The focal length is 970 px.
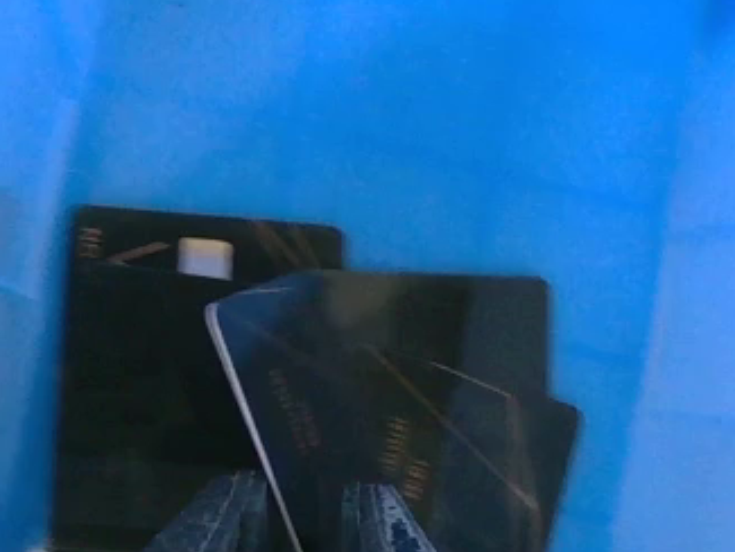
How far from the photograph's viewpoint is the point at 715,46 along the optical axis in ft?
0.694

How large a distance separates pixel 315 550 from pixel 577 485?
63mm

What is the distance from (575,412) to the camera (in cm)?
20.4

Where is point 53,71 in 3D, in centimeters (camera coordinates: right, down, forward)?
(-5.3, -3.4, 16.5)

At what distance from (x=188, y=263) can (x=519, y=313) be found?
2.67 inches

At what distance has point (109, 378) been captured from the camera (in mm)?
179

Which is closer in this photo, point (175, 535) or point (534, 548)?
point (175, 535)

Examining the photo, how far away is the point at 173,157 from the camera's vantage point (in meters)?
0.189

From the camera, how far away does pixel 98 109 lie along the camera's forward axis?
0.610 ft

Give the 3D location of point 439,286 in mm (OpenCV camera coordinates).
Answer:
(14, 2, 194)

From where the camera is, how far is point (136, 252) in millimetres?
182

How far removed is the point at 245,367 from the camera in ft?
0.569

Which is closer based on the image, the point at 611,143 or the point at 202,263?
the point at 202,263

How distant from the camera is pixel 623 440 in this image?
0.208m

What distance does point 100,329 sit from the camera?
179mm

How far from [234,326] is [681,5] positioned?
0.399 feet

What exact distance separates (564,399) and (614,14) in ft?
0.272

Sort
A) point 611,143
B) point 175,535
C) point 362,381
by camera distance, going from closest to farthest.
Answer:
point 175,535 → point 362,381 → point 611,143

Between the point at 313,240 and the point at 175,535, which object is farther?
the point at 313,240

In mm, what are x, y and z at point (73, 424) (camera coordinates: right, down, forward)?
(-54, 27, 177)

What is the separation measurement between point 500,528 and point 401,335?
44mm

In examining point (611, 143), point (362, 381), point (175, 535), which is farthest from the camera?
point (611, 143)

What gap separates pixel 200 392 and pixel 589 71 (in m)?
0.106
